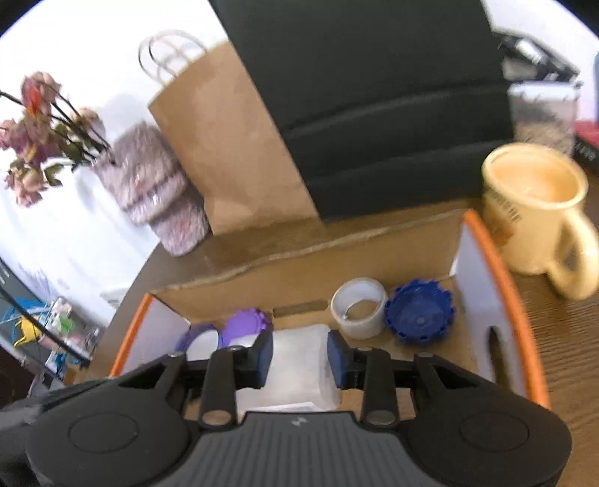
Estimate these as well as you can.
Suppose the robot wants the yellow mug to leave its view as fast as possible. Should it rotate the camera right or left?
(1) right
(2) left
(2) left
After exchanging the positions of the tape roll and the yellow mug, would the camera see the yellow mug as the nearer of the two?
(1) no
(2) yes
(1) no
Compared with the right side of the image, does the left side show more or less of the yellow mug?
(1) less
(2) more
(1) less
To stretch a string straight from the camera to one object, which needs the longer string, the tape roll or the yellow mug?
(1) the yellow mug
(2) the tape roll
(2) the tape roll
